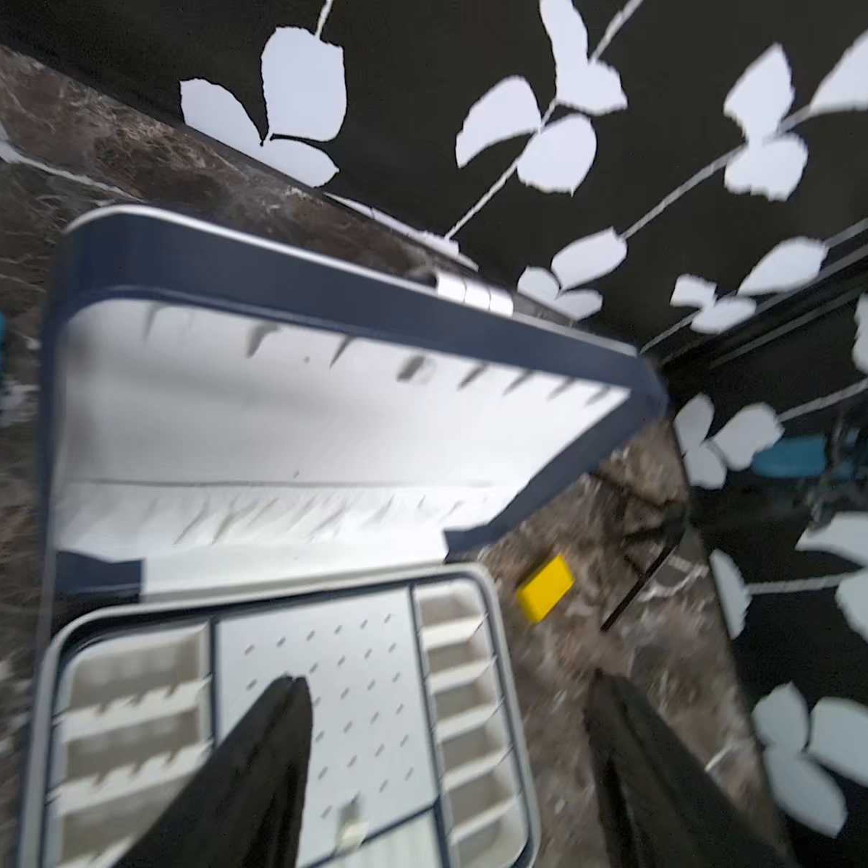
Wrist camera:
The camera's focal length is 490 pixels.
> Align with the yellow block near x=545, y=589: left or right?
right
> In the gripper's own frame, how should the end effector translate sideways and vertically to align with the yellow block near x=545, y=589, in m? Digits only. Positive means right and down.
[0.085, 0.231]
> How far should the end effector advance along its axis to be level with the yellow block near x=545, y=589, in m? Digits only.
0.260
